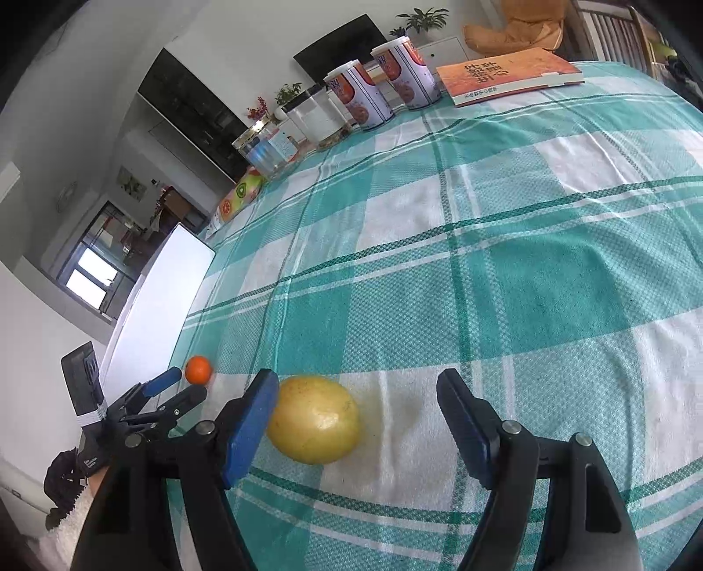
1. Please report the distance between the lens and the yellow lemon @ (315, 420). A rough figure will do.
Around 118 mm.
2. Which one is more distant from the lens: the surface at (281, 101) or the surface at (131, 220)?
The surface at (131, 220).
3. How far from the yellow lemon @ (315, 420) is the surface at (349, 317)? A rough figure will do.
Around 87 mm.
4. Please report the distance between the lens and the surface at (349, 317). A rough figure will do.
Around 191 mm.
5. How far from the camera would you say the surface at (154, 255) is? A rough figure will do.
Around 488 mm.
